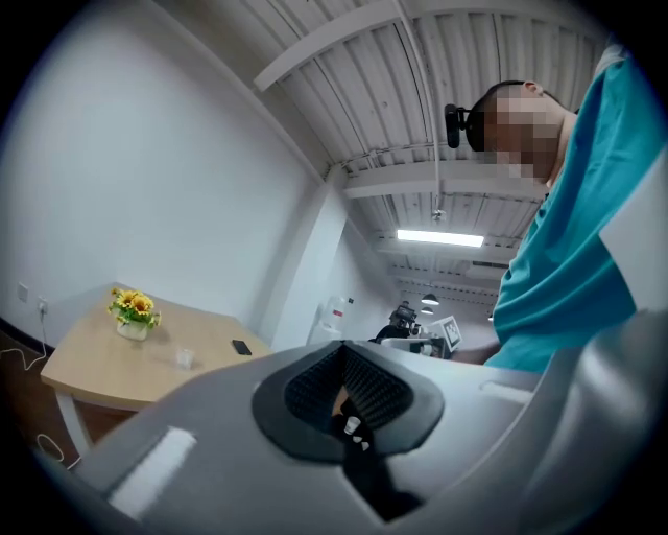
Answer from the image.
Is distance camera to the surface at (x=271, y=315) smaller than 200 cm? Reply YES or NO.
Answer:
YES
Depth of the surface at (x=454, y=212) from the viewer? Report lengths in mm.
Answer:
2189 mm
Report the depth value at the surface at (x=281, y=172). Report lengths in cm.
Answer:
149.4 cm
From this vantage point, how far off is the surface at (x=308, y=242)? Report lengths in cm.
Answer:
164.8 cm
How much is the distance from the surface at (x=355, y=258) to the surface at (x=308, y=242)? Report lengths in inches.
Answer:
64.2 in
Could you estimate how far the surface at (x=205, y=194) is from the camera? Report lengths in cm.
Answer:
94.6 cm
